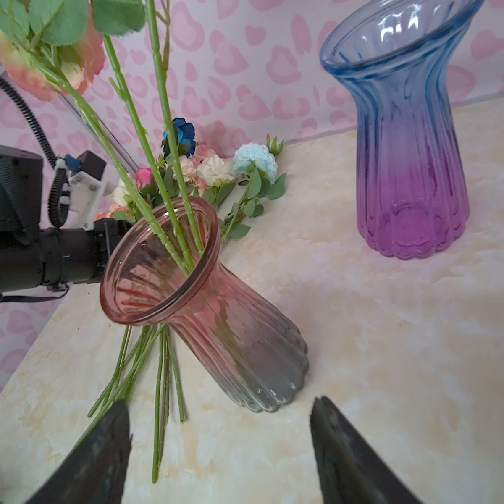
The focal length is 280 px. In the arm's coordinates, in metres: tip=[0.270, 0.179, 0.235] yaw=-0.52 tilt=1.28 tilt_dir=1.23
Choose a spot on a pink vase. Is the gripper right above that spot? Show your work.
Pink vase: at (242, 338)
Where the gripper would land: (352, 488)
Offset right in the picture ≈ -0.038 m
Offset up in the picture ≈ 0.084 m
Picture right, in the arm's axes = (cos(yaw), sin(yaw)) = (cos(-0.52), sin(-0.52)) = (0.868, -0.497)
Picture up, in the arm's axes = (-sin(yaw), cos(yaw)) = (0.497, 0.868)
Move = offset right * picture right + offset up * picture up = -0.038 * (0.868, -0.497) + 0.084 * (0.497, 0.868) = (0.009, 0.092) m
Goal = tip + move = (0.270, 0.179) + (0.009, 0.092) = (0.279, 0.271) m
Distance to move = sqrt(0.009^2 + 0.092^2) = 0.092 m
Lined up (within 0.02 m)? 0.092 >= 0.02, so no
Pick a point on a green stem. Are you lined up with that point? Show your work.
Green stem: at (169, 205)
Where the gripper would land: (352, 488)
Offset right in the picture ≈ -0.045 m
Offset up in the picture ≈ 0.143 m
Picture right, in the arm's axes = (cos(yaw), sin(yaw)) = (cos(-0.52), sin(-0.52)) = (0.868, -0.497)
Picture up, in the arm's axes = (-sin(yaw), cos(yaw)) = (0.497, 0.868)
Move = offset right * picture right + offset up * picture up = -0.045 * (0.868, -0.497) + 0.143 * (0.497, 0.868) = (0.032, 0.146) m
Goal = tip + move = (0.270, 0.179) + (0.032, 0.146) = (0.302, 0.325) m
Distance to move = sqrt(0.032^2 + 0.146^2) = 0.149 m
Lined up (within 0.02 m)? 0.149 >= 0.02, so no
